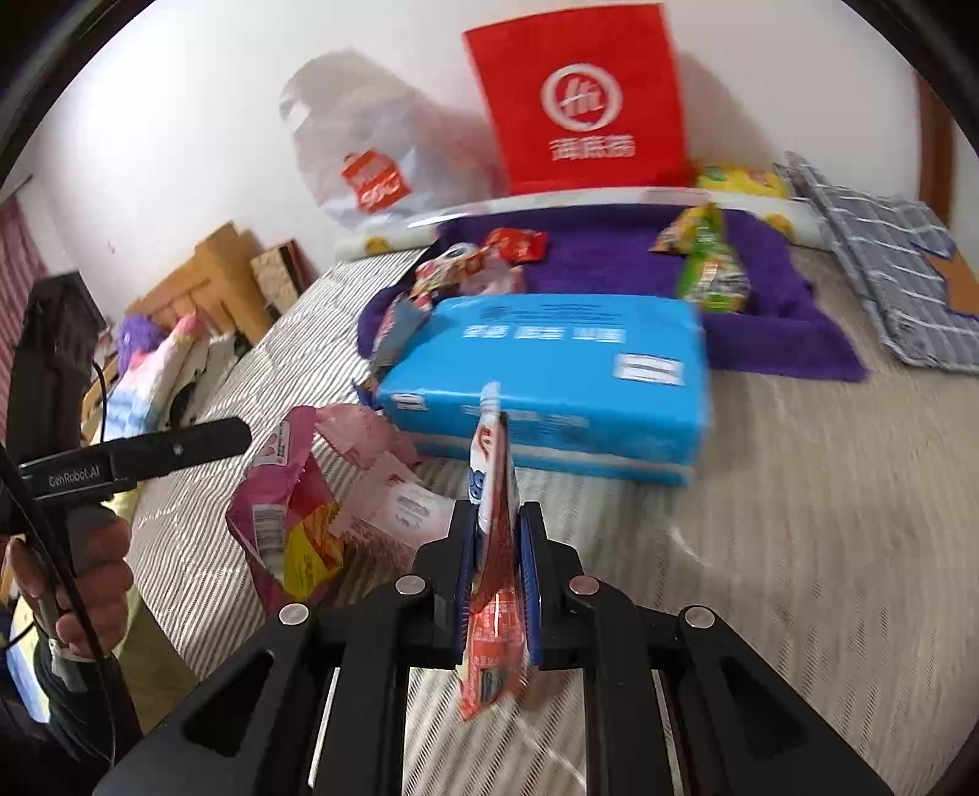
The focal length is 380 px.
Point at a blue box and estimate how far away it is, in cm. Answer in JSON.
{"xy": [603, 379], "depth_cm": 15.0}
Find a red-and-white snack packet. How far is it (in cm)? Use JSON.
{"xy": [497, 531], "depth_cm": 11.0}
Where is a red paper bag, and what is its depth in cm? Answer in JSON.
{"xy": [610, 109], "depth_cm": 29.6}
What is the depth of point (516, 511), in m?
0.12
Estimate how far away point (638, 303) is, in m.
0.17
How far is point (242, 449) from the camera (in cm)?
14.4
